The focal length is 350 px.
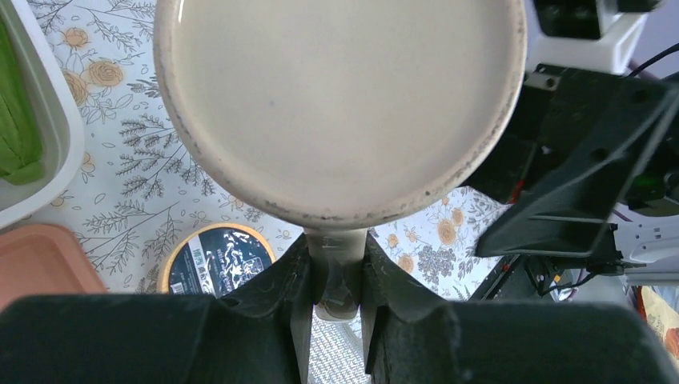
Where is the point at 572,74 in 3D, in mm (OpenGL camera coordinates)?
(142, 74, -209)

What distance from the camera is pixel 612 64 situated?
19.9cm

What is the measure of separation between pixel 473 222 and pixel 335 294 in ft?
1.711

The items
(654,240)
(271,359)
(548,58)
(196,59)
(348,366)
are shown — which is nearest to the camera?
(271,359)

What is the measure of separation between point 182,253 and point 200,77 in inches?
9.75

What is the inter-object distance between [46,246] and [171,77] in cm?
26.4

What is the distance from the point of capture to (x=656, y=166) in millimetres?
266

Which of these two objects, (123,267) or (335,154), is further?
(123,267)

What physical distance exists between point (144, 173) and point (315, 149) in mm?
304

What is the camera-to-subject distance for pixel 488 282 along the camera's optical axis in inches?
22.85

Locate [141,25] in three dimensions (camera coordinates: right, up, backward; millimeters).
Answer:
(-209, 179, -357)

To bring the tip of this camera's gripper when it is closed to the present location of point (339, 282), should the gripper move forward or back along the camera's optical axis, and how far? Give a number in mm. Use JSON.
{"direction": "back", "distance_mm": 30}

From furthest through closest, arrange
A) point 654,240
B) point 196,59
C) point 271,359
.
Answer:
point 654,240
point 196,59
point 271,359

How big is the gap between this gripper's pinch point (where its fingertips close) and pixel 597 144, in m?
0.145

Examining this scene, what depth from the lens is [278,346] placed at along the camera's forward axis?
2.74 inches

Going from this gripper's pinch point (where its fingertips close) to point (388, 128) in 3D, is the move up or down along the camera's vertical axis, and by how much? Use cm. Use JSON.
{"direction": "up", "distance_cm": 3.6}

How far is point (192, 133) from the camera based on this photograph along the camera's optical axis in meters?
0.084

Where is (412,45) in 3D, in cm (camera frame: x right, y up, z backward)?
(1.8, 3.8, -8.6)

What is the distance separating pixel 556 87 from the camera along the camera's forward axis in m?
0.217

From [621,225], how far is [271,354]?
67.4 cm

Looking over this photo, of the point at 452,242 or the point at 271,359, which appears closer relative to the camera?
the point at 271,359

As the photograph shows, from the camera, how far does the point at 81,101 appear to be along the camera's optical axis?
1.025ft

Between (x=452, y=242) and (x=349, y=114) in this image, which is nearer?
(x=349, y=114)

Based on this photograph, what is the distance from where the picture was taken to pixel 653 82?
0.557 ft

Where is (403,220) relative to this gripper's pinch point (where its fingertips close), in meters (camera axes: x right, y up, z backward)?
(0.092, -0.017, -0.352)

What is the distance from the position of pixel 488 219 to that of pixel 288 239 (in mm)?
394

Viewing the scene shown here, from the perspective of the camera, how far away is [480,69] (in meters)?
0.086
